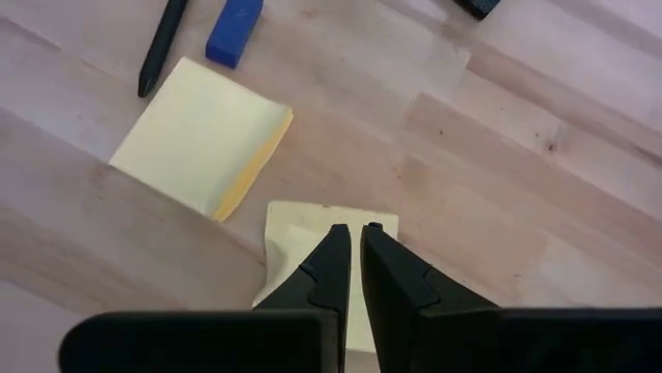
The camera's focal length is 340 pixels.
From the lens, the point at column 478, row 355 is about 43 mm away.
From where the picture was taken, the point at column 324, row 357 is about 37 mm away.
As the crow flies, the point at column 237, row 165 to the point at column 178, row 135 is 38 mm.
The distance from the camera to the point at column 237, row 165 is 194 mm.
The photo places the point at column 379, row 147 at a depth of 206 mm.
Depth comparison of the point at column 282, row 300 and the point at column 493, row 126: the farther is the point at column 493, row 126.
A string stretched from the point at column 379, row 147 to the point at column 282, row 300 would measure 157 mm.
